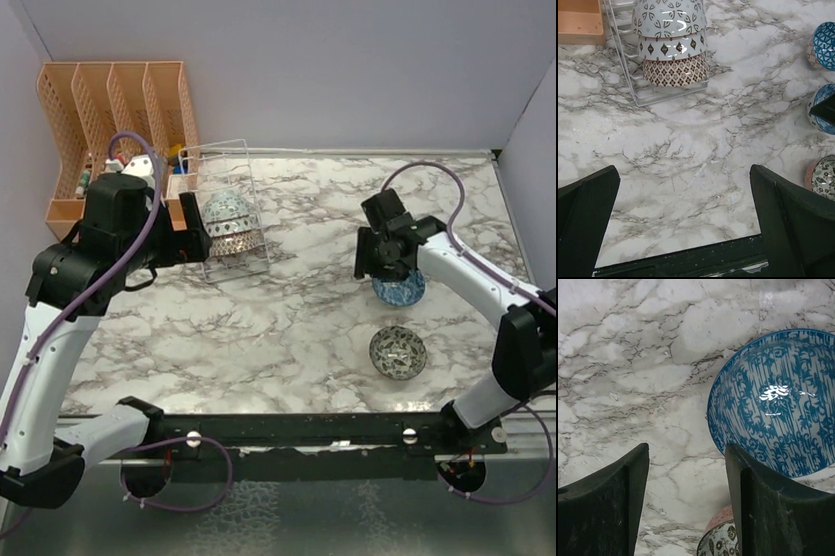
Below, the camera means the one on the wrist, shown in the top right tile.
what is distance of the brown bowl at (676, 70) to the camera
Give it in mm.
About 343 mm
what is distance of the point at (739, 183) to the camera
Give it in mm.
About 506 mm
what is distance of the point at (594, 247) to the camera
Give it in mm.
About 112 mm
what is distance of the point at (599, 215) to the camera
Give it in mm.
About 118 mm
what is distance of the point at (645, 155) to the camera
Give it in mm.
About 451 mm
